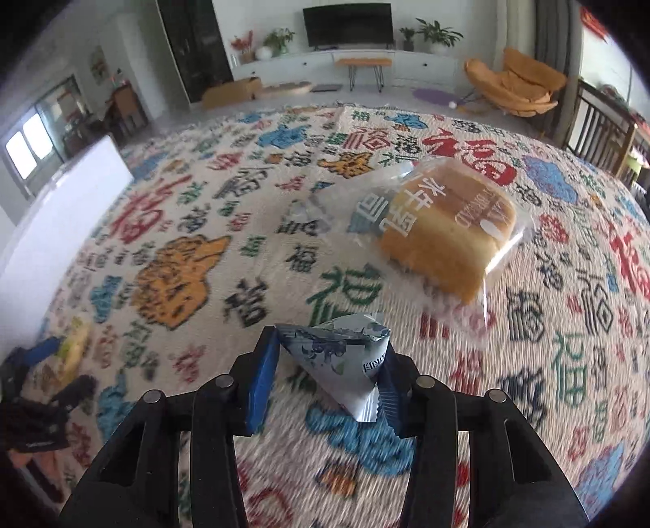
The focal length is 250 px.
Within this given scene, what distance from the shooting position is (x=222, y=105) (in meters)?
2.17

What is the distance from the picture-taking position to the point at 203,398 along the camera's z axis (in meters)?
0.07

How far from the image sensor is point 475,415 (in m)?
0.06

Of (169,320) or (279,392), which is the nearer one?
(279,392)

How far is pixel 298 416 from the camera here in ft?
0.36

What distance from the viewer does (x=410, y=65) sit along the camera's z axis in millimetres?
1647

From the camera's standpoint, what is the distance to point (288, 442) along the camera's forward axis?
0.10 m

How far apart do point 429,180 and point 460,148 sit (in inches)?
6.88

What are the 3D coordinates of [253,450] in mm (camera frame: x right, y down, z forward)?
(-35, 93, 101)

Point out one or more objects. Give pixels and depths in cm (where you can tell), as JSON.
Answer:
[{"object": "white box", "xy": [61, 215]}, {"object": "small silver-blue triangular pouch", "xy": [343, 362], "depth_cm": 9.7}, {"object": "bread loaf", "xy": [443, 232], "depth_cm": 10.3}, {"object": "tablecloth", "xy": [203, 211], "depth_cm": 21.7}]

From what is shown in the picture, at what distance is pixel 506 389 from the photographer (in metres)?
0.10

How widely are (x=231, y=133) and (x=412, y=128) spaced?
0.26 metres

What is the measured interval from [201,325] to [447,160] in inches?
7.72

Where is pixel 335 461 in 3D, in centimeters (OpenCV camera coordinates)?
(0.7, 9.3, 9.6)

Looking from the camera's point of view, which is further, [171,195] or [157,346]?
[171,195]

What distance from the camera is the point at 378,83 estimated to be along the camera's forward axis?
1857 millimetres

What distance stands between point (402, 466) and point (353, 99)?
223.2cm

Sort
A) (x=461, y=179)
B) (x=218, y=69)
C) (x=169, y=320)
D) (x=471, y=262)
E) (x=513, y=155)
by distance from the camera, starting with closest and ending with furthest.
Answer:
(x=471, y=262), (x=461, y=179), (x=169, y=320), (x=513, y=155), (x=218, y=69)
